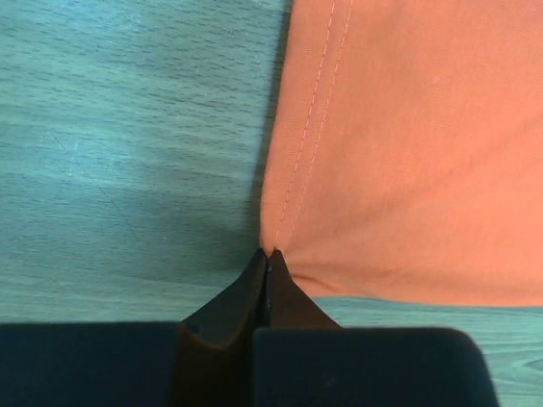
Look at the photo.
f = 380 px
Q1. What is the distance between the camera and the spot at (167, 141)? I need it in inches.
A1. 5.1 inches.

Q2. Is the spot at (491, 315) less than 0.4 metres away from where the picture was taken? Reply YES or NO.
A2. YES.

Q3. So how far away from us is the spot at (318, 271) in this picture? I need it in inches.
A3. 6.2 inches.

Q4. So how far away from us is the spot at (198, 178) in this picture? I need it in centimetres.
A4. 13.7 centimetres.

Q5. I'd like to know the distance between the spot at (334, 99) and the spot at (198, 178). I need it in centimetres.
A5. 5.6 centimetres.

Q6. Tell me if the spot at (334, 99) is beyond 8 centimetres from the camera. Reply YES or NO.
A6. YES.

